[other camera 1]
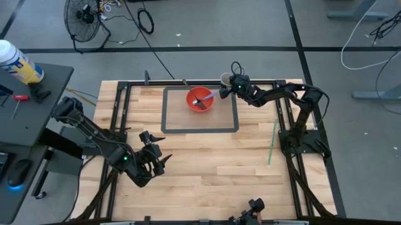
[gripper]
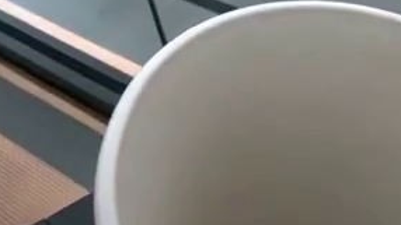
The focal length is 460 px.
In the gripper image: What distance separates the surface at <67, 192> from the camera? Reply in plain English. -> Depth: 212 mm.
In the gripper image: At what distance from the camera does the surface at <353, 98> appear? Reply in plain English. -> 112 mm, roughly.
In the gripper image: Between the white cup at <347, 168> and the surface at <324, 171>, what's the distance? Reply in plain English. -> Close to 7 mm.
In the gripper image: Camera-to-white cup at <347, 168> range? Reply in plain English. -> About 124 mm from the camera.
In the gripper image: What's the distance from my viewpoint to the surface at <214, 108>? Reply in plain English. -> Roughly 111 mm.
